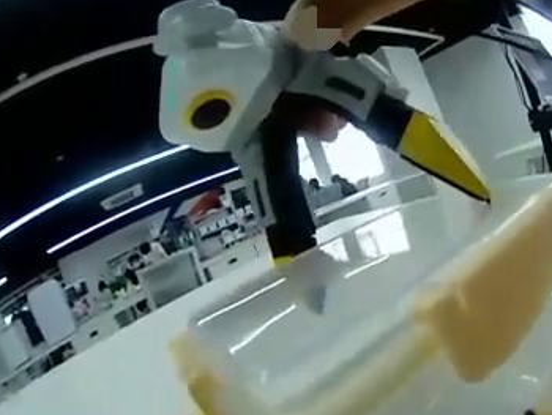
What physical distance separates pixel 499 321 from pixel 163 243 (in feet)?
19.089

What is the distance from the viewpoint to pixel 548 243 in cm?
7.9

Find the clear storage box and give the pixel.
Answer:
(380, 358)

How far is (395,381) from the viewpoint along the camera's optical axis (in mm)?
57

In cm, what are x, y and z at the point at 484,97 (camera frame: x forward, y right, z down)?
(398.1, 287.0, -174.9)

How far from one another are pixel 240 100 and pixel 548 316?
22.4 cm

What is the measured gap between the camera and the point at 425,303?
0.205 feet

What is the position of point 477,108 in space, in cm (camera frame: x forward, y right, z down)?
(413.4, 282.3, -159.7)

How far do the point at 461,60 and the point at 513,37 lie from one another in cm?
449.1

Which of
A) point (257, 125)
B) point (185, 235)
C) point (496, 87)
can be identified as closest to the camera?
point (257, 125)

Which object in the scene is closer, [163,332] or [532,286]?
[532,286]

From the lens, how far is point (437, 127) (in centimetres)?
15.3

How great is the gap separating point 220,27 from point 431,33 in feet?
16.271

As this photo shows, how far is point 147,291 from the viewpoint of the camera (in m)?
2.005

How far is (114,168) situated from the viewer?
14.447ft

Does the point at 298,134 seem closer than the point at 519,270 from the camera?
No

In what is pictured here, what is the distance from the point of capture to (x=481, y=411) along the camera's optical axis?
104 millimetres

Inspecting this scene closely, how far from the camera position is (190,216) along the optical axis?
564.5 centimetres
